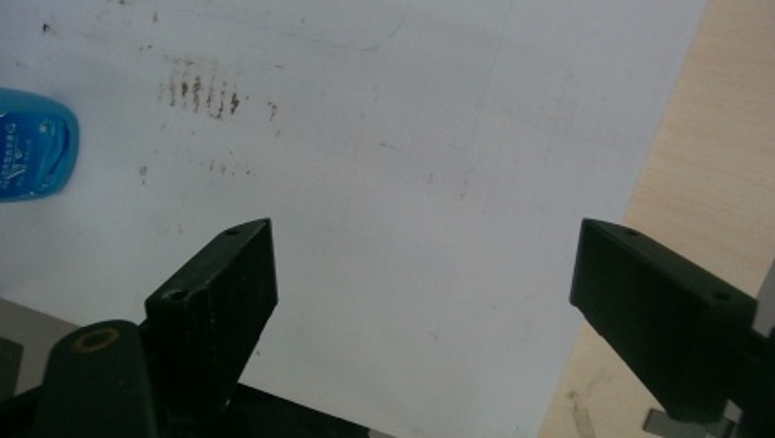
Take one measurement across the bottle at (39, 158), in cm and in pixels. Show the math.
Actual size ≈ 8.4 cm
Opposite edges: (39, 95), (39, 198)
Size in pixels = 198 - 95 = 103 px
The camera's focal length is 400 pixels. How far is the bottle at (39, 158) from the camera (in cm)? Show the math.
Distance = focal length · actual size / size in pixels = 400 · 8.4 / 103 = 32.6 cm
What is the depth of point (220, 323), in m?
0.071
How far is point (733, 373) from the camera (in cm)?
6.6
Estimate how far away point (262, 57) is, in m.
0.311
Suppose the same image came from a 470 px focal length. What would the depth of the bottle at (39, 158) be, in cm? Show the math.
Distance = focal length · actual size / size in pixels = 470 · 8.4 / 103 = 38.3 cm
